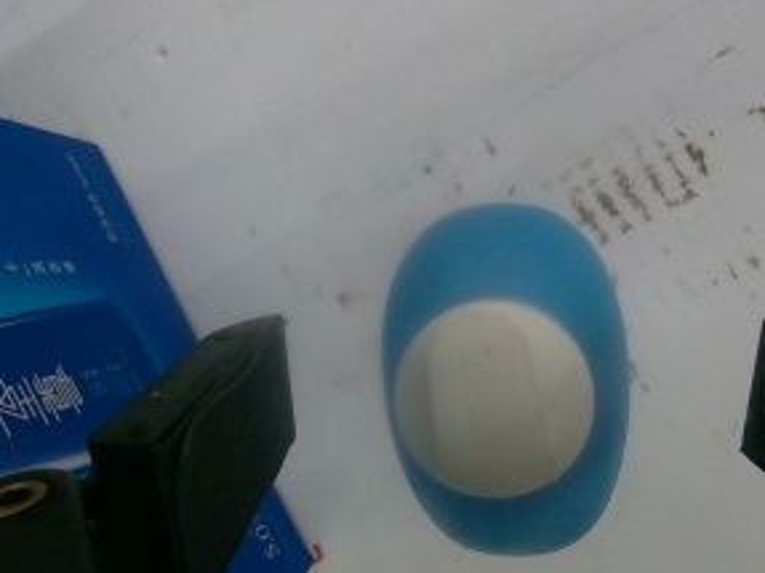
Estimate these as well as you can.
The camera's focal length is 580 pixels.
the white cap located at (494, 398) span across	0.03 m.
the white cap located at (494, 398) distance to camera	0.09 m.
